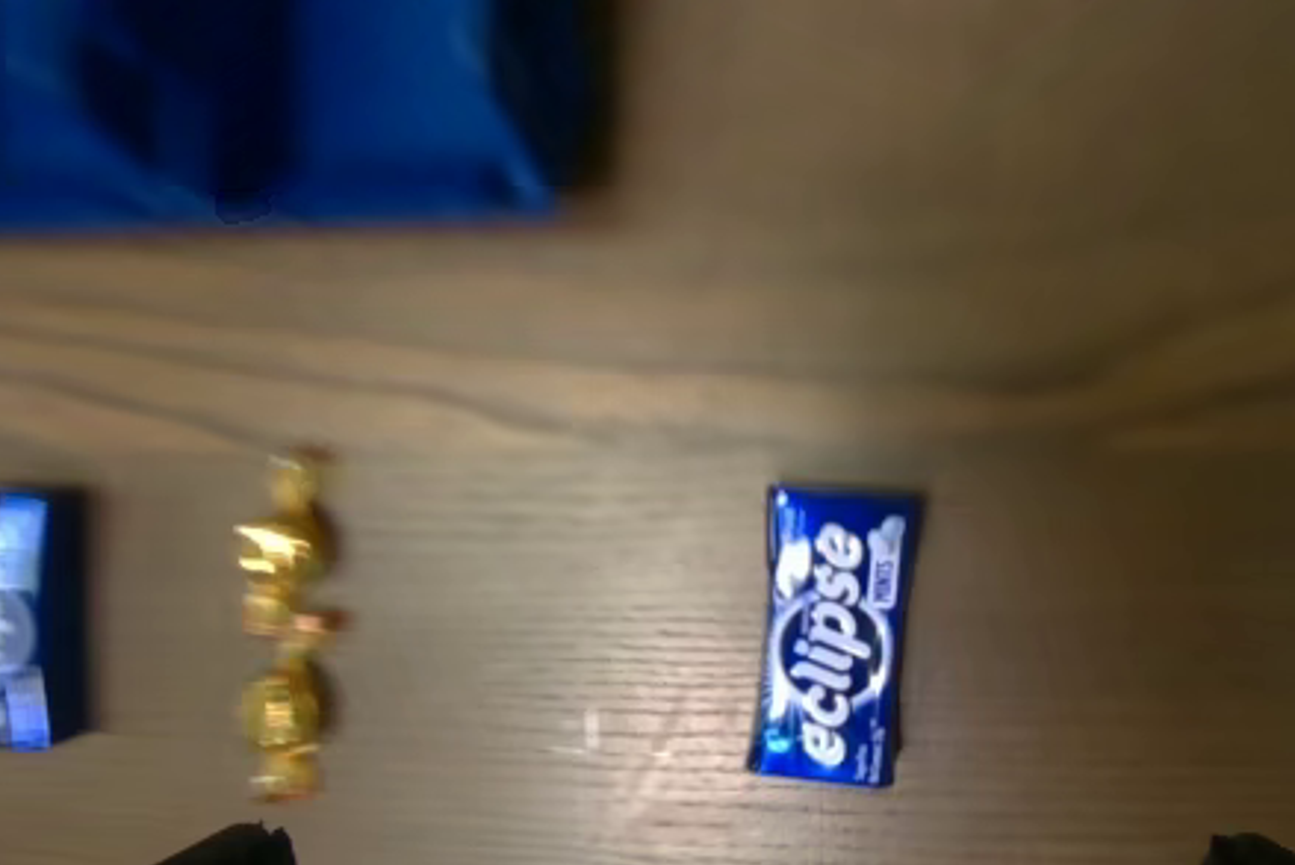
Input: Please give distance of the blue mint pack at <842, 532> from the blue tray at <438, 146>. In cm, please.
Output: 15.7 cm
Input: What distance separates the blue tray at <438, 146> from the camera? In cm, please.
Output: 27.0 cm
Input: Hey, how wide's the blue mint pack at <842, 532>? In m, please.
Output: 0.033 m
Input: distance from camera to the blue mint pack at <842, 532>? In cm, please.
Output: 24.8 cm
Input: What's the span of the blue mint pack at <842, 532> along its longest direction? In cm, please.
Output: 7.5 cm
